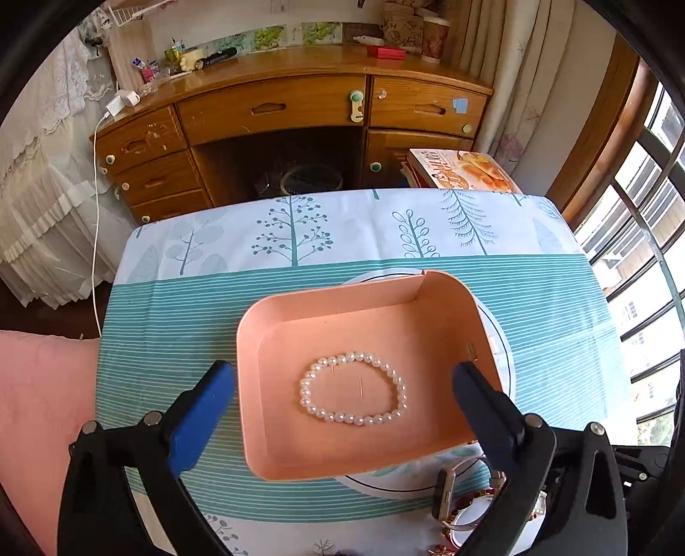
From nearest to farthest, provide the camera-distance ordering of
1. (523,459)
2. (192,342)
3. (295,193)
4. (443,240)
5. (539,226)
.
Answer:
(523,459) → (192,342) → (443,240) → (539,226) → (295,193)

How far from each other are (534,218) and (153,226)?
21.40 inches

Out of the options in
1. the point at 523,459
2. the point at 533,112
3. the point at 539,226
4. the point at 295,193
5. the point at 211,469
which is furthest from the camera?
the point at 295,193

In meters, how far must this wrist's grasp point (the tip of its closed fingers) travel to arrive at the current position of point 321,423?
0.09

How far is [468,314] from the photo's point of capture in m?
0.19

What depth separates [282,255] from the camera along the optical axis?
259mm

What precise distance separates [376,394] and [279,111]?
659mm

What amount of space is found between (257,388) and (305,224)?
7.01 inches

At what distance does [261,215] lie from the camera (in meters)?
0.29

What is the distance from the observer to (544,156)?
508 mm

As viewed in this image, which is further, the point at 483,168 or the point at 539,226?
the point at 483,168

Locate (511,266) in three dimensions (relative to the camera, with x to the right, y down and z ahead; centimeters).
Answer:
(19.8, -2.8, 25.9)

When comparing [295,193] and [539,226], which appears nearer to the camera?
[539,226]

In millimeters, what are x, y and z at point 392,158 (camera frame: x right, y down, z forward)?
(151, -385, 688)

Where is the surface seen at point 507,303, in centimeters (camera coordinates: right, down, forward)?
(17.4, 1.4, 23.5)

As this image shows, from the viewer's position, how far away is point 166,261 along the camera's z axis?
0.26m

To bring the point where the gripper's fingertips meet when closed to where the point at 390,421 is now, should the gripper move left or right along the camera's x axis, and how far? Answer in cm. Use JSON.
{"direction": "right", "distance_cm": 3.9}

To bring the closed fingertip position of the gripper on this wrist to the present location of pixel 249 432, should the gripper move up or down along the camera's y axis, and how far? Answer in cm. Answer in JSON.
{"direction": "down", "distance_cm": 5.8}

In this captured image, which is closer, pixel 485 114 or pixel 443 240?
pixel 443 240

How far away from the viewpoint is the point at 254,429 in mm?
160

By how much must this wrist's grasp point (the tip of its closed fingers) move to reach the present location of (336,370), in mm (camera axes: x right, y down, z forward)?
(-3, 30, 73)

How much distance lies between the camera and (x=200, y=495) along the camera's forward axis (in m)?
0.15

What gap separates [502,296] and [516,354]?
0.209ft

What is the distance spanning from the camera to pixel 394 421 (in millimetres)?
184

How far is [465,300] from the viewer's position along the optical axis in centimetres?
18.9

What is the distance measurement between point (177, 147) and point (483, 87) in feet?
2.81

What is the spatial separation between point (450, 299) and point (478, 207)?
178 millimetres
